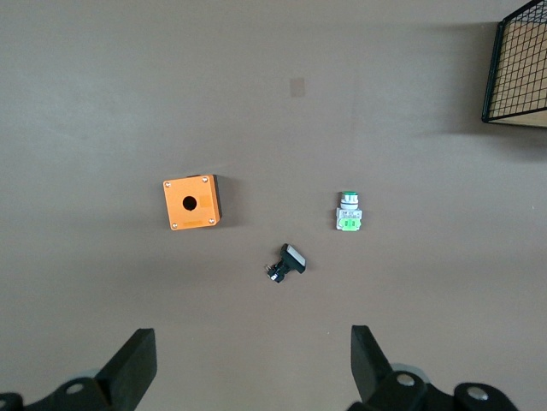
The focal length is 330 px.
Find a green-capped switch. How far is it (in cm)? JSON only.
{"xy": [348, 213], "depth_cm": 54.2}
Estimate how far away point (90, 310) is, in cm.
59.3
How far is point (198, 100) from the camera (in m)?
0.539
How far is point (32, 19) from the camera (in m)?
0.519
